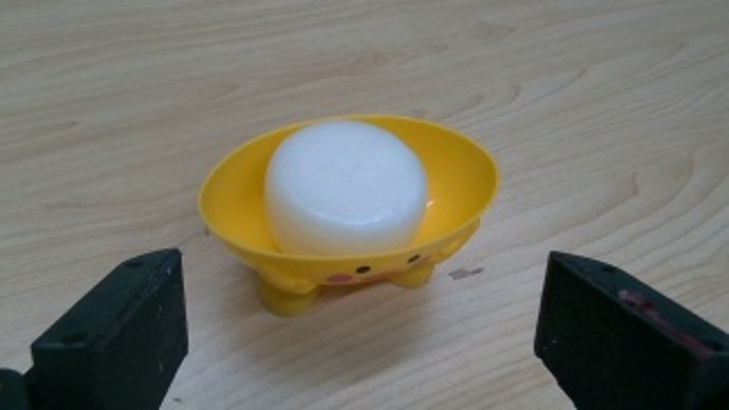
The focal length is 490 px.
Does the white ball have a width above 1 inch? Answer: yes
In the picture, would the white ball be moved right or left to get to the yellow bowl at (458, 162)? Answer: right
